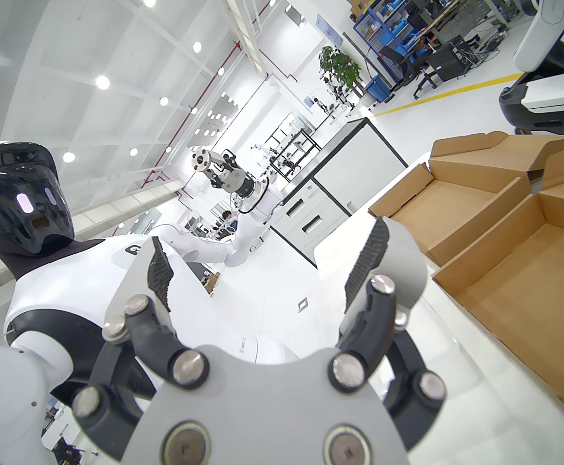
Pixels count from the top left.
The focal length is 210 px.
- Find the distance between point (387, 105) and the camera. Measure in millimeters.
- Looks like 4215 mm.
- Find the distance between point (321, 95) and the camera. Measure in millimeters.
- Looks like 5307 mm.
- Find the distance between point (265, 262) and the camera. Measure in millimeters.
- Looks like 3821 mm.
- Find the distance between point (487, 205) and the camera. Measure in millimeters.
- Looks like 352 mm.
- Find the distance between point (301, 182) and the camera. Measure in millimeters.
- Looks like 1049 mm.
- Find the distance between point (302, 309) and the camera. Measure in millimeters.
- Looks like 1968 mm.
